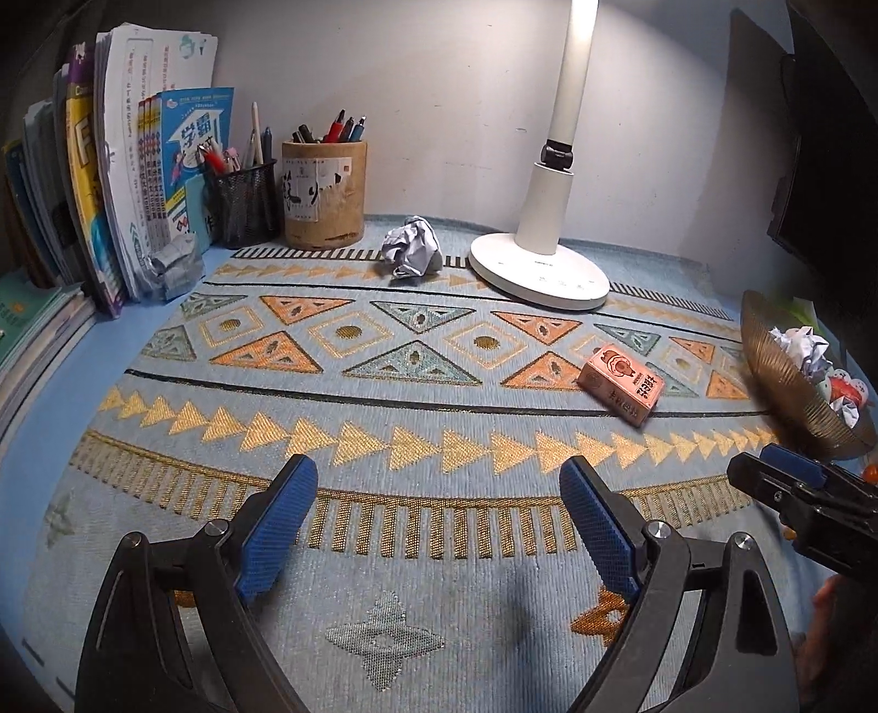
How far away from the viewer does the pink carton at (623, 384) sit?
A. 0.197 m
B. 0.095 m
A

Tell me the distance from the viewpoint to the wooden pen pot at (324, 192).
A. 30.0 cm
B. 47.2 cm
A

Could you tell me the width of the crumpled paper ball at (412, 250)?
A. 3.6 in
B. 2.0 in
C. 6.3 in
B

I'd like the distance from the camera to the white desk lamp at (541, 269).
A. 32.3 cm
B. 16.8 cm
A

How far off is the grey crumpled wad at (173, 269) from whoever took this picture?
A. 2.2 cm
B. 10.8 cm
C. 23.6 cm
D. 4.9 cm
C

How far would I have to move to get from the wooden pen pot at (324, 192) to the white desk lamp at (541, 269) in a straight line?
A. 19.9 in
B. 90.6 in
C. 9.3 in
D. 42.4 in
C

